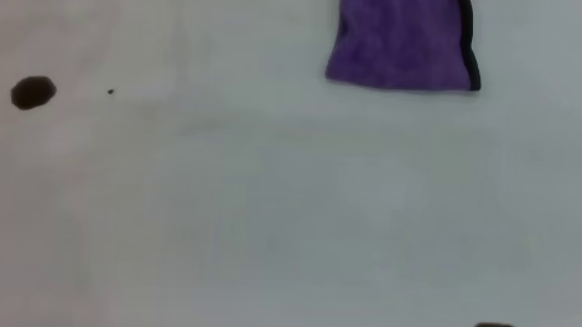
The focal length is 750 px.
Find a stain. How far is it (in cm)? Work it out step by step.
Location: (31, 92)
Edges: (11, 93), (55, 93)
Size in the image = 55 - 11 = 44 px
Real size ≈ 3.1 cm
Depth = focal length · real size / size in the image = 750 · 3.1 / 44 = 52.8 cm
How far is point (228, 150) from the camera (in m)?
0.538
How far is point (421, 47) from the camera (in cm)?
57.5
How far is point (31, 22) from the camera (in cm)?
58.7
